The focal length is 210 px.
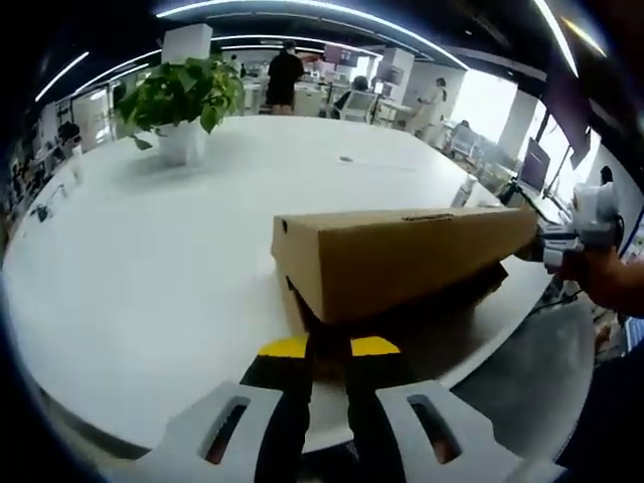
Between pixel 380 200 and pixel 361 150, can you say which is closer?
pixel 380 200

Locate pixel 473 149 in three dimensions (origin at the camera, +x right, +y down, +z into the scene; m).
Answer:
(2.835, -1.779, 3.225)

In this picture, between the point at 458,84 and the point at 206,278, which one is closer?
the point at 206,278

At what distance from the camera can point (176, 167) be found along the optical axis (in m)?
0.438

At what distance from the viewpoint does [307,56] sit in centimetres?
419.4

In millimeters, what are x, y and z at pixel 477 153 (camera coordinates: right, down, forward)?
(2940, -1714, 3235)

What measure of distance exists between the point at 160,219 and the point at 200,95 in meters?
0.299

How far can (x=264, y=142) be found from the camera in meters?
0.620

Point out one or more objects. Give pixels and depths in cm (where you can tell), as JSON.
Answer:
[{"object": "shoe box", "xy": [403, 267]}, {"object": "large white table", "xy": [151, 262], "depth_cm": 23.7}]

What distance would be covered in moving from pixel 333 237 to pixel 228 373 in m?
0.197

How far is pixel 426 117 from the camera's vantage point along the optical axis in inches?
117.42

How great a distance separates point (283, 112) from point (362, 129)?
200.0 cm

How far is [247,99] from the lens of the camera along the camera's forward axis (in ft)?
8.180

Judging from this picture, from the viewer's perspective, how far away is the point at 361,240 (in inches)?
3.35

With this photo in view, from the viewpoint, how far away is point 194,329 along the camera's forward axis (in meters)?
0.194

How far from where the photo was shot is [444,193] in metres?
0.585

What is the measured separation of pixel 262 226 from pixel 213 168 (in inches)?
10.42

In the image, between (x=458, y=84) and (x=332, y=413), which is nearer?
(x=332, y=413)
